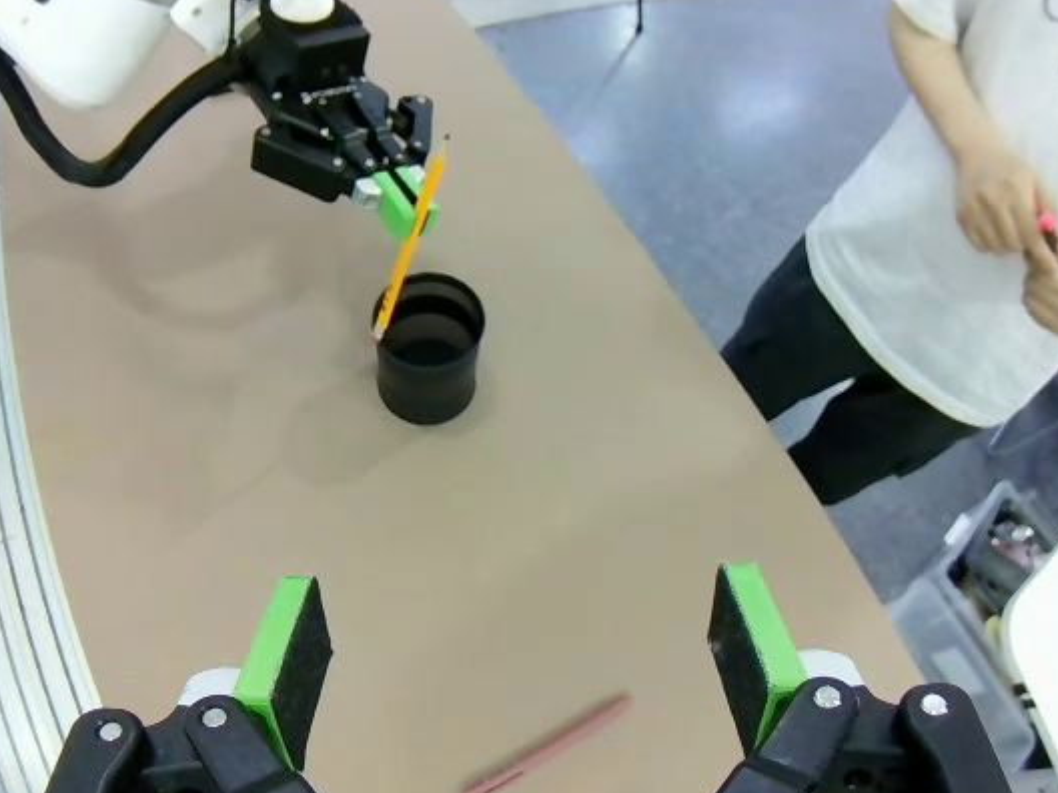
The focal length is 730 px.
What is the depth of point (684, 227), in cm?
198.1
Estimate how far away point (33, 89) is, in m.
0.738
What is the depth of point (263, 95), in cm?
43.3
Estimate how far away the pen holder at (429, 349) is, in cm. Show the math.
Actual span ~ 12.2 cm
Edge pixels: (418, 424), (439, 275)
Span in the image = sqrt((439 - 418)**2 + (424 - 275)**2) = 150 px
Distance = focal length * actual span / span in the image = 730 * 12.2 / 150 = 59.4 cm
